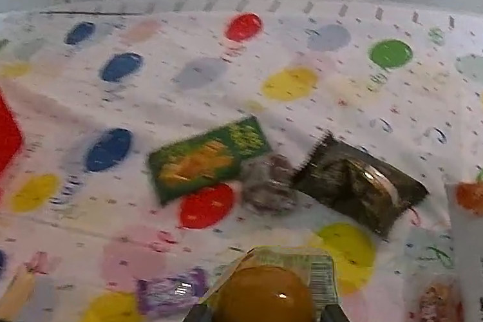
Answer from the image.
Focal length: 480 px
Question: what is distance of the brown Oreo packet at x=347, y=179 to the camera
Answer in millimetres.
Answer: Maybe 284 mm.

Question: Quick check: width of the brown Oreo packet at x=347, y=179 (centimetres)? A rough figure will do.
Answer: It's about 4 cm across.

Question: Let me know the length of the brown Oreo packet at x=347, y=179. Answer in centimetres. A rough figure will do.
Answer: 7 cm.

